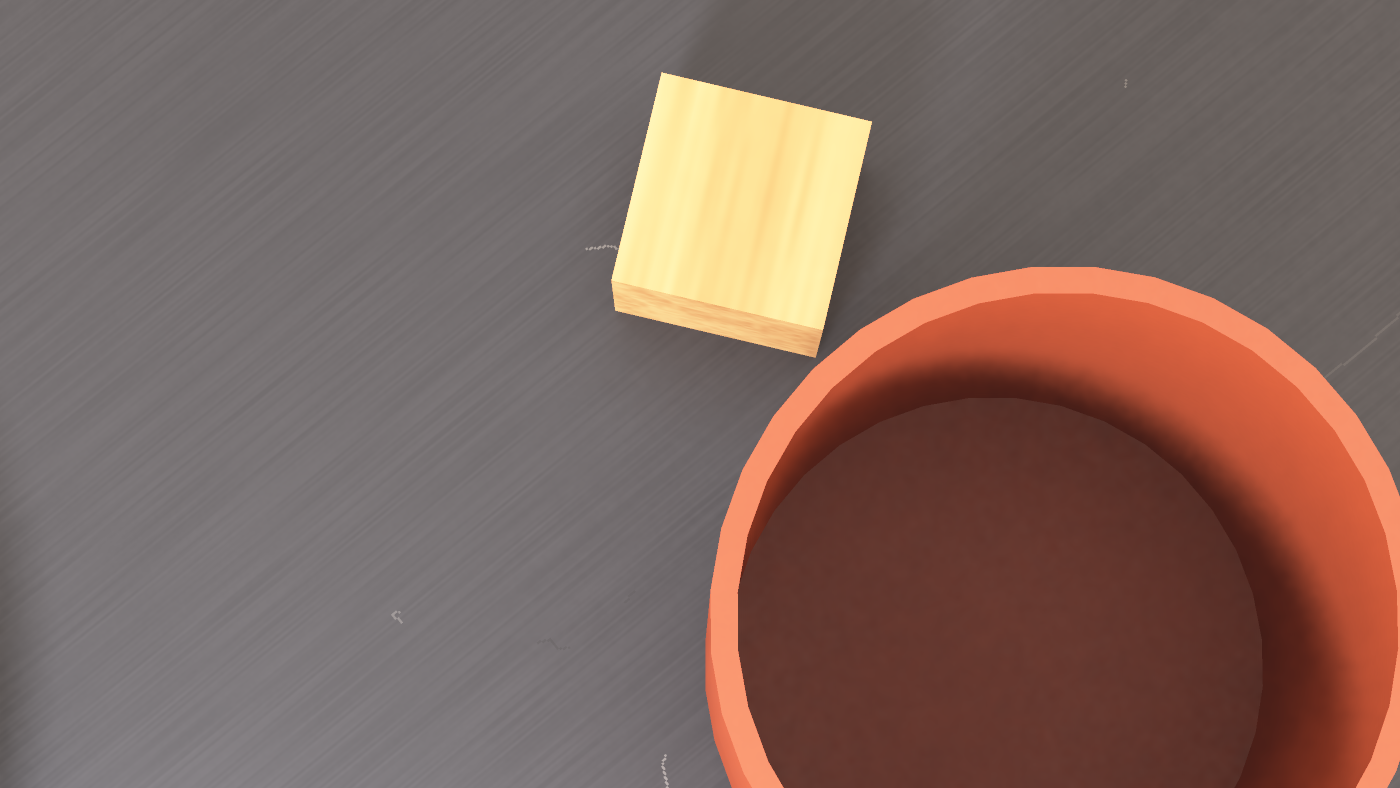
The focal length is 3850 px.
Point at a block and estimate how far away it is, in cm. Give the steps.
Pixel: (739, 214)
Opposite edges: (633, 190), (843, 239)
Apparent size = sqrt((843 - 633)^2 + (239 - 190)^2) = 216 px
Actual size: about 2.8 cm
Distance from the camera = focal length * actual size / apparent size = 3850 * 2.8 / 216 = 49.9 cm
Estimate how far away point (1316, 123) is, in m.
0.538
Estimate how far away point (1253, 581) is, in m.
0.522
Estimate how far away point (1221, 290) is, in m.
0.535
